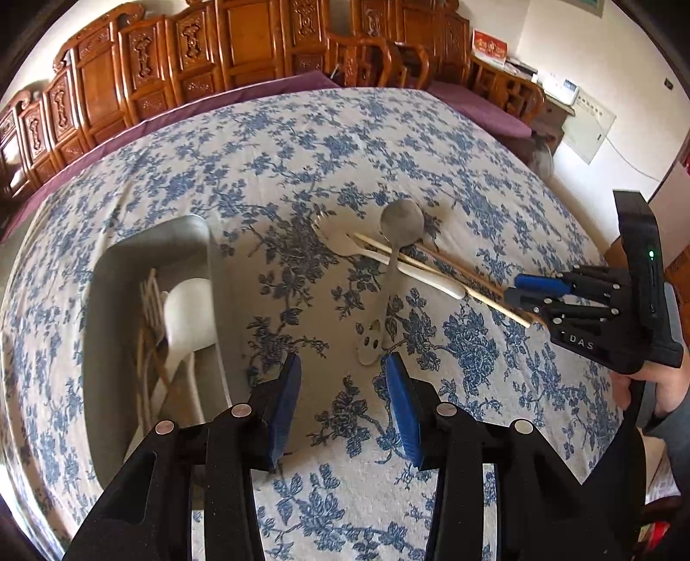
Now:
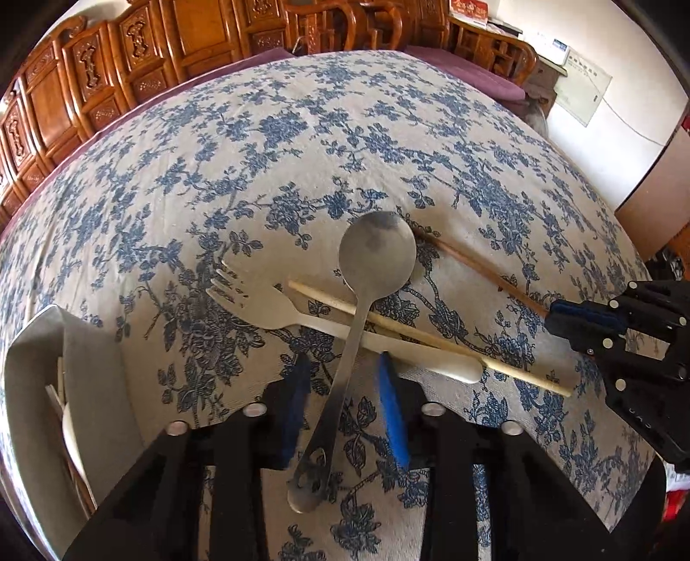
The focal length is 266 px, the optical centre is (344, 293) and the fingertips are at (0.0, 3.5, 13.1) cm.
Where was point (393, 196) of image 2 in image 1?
[415, 198]
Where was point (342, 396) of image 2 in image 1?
[386, 293]
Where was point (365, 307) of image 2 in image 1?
[397, 250]
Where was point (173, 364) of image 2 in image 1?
[273, 271]
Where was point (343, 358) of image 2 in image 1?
[386, 274]
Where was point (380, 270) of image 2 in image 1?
[404, 228]
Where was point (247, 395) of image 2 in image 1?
[326, 289]
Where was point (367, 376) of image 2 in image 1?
[399, 285]
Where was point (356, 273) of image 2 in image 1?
[391, 230]
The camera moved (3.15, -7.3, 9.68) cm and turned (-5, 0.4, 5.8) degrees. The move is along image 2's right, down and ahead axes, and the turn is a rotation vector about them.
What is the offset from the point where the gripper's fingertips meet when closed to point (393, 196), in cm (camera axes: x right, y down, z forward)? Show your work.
Same point in image 1: (415, 198)
Lens distortion: too large to triangulate
Depth ≈ 17.9 cm
Right of the camera ≈ 3.5 cm
Down from the camera ≈ -6.9 cm
Offset = (right, down, depth) − fingertips = (3.5, -6.9, 17.9) − (0.0, 3.5, 13.1) = (3.5, -10.4, 4.8) cm
Would closing now pinch that exact spot? no
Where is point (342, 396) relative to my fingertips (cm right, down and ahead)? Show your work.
Same point in image 1: (386, 293)
Lens distortion: small
With the camera's turn undone = (386, 293) rotated by (5, -0.4, -5.8) degrees = (383, 266)
Shift in y = 266 − 396 = -130 px
Pixels from centre = 266 − 293 = -27 px
Depth = (focal length × move down − pixels from centre × move ahead) ÷ shift = (266 × (-7.3) − (-27) × 9.68) ÷ (-130) = (-1941.8 − (-261.36)) ÷ (-130) = -1680.44 ÷ (-130) = 12.9 cm
Right of the camera ≈ -0.1 cm
Down from the camera ≈ 5.2 cm
Offset = (right, down, depth) − fingertips = (-0.1, 5.2, 12.9) − (0.0, 3.5, 13.1) = (-0.1, 1.7, -0.2) cm
Would closing now pinch that exact spot? maybe
